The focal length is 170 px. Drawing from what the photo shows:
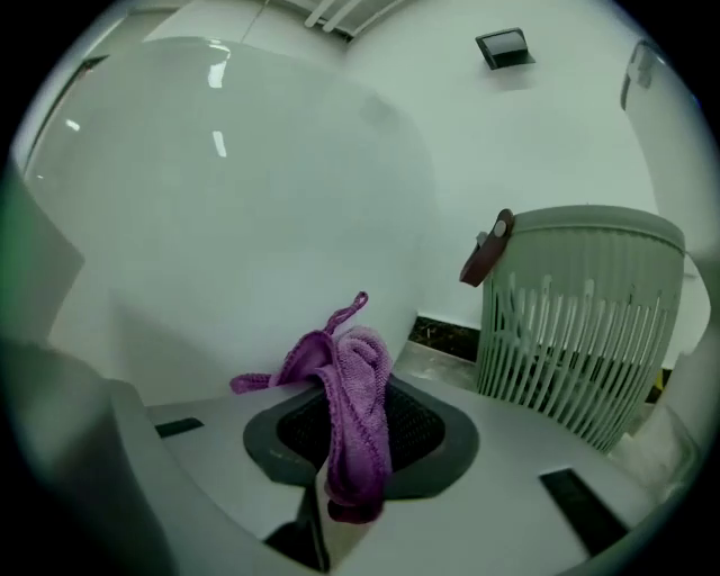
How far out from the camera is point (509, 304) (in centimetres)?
15.0

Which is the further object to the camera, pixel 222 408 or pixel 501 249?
pixel 501 249

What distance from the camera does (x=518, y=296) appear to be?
148mm

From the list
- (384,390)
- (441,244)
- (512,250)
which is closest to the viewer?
(384,390)

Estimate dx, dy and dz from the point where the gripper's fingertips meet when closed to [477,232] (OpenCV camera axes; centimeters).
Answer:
(33.3, -21.4, 30.8)

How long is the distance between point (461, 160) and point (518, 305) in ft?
1.714

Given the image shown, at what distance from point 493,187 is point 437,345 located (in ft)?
1.657

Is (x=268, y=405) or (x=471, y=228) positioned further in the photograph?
(x=471, y=228)

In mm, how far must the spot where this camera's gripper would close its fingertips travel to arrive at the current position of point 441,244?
504

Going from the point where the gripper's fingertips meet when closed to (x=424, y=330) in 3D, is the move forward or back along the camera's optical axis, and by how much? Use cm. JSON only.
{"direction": "forward", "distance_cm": 42.6}

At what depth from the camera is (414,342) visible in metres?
0.562

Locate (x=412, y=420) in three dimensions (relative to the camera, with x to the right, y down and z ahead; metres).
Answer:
(0.025, 0.066, 0.071)

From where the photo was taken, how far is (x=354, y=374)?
3.37 inches

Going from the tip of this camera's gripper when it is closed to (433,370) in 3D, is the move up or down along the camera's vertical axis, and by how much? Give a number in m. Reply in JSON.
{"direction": "down", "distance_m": 0.159}

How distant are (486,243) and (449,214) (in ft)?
1.207

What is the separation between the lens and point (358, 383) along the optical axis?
84 mm

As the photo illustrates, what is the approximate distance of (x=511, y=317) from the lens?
152 millimetres

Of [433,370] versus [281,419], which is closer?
[281,419]

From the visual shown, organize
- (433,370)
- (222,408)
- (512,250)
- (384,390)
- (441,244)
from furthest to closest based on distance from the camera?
(441,244) → (433,370) → (512,250) → (384,390) → (222,408)

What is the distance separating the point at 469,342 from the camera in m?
0.427

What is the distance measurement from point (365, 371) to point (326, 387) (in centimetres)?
2.2

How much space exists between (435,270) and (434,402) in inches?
19.85

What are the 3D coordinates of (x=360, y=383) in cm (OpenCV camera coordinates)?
(-0.1, 5.0, 8.4)

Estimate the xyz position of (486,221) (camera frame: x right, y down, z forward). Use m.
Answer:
(0.346, -0.190, 0.394)

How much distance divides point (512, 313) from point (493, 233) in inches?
3.68

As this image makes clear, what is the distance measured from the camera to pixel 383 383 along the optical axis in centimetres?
9.0

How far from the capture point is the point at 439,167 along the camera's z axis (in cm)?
47.3
